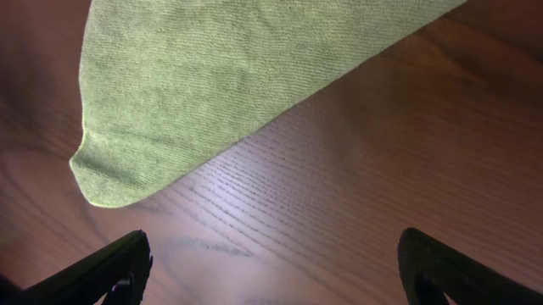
Camera-to-point at (470, 285) range in centimetres? Answer: 6.2
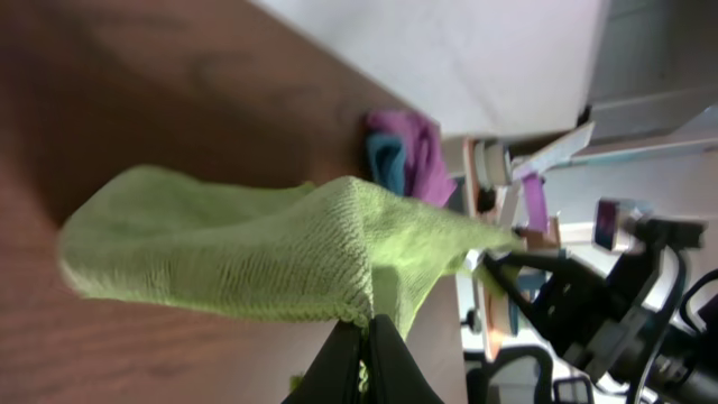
Camera-to-point at (608, 288) range in centimetres? Answer: 26.9
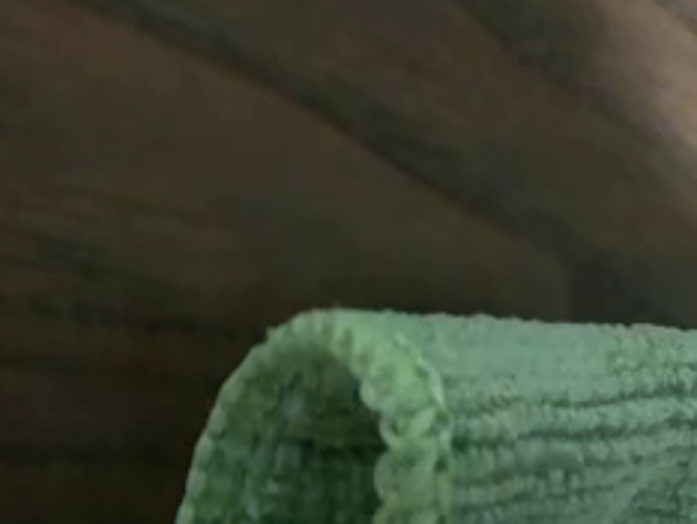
Camera-to-point at (450, 37) range in centimetres? Answer: 8.8
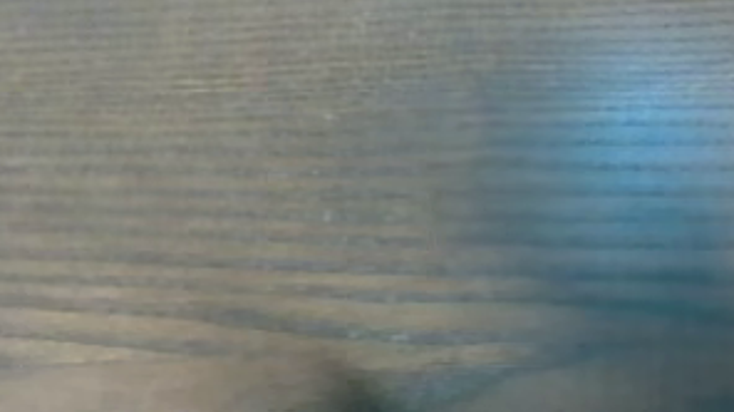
Camera-to-point at (60, 88) range in centimetres? Answer: 24.5
